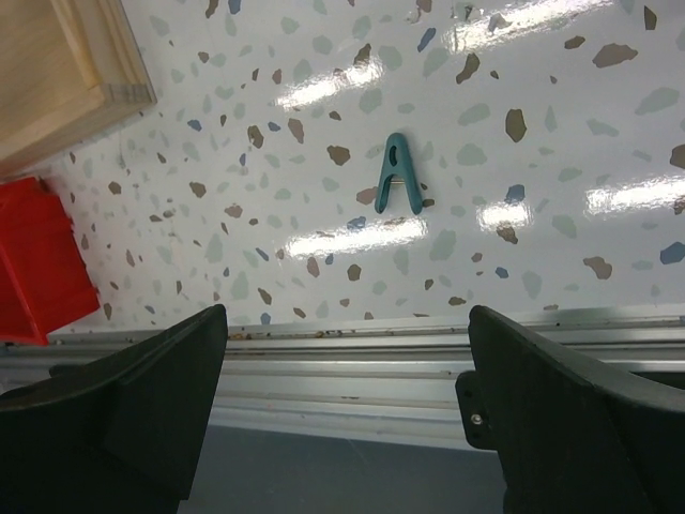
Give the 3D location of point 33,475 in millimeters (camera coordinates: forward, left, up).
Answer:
(61, 46, -31)

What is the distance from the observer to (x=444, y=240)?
0.315 meters

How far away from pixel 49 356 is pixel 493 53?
0.723 m

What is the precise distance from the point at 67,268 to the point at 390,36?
1.469 feet

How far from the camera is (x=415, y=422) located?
15.01 inches

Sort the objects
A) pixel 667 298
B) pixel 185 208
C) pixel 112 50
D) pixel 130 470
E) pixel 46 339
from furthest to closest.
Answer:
pixel 46 339, pixel 185 208, pixel 112 50, pixel 667 298, pixel 130 470

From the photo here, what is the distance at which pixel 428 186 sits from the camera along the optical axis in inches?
12.04

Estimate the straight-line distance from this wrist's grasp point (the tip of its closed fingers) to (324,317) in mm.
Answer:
241

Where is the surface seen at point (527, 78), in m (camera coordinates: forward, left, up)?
(0.258, -0.109, 0.114)

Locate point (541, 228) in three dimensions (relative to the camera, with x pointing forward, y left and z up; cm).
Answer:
(28.4, -12.9, 2.4)

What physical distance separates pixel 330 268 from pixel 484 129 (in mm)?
167

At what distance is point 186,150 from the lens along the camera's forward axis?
1.267 ft

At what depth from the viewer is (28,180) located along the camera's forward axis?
1.498 feet

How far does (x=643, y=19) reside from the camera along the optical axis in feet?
0.742

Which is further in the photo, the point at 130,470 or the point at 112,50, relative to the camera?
the point at 112,50

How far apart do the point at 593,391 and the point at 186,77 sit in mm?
385

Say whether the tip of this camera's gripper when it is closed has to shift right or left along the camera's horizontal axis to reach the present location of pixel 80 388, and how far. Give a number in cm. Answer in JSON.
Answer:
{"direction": "left", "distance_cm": 4.7}

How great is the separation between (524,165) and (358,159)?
119 millimetres

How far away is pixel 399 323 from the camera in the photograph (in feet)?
1.171

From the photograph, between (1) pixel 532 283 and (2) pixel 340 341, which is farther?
(2) pixel 340 341

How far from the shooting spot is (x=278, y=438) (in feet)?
1.533

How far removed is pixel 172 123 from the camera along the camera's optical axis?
0.382 meters

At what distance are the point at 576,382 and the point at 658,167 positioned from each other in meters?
0.231

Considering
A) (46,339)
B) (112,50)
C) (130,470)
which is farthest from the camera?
(46,339)

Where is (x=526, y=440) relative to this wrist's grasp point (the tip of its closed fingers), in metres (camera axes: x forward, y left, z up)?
(-0.049, -0.044, -0.025)

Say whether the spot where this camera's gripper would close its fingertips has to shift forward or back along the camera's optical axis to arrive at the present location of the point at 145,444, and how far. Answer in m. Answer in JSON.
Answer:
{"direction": "back", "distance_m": 0.060}

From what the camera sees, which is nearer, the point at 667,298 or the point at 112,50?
the point at 667,298
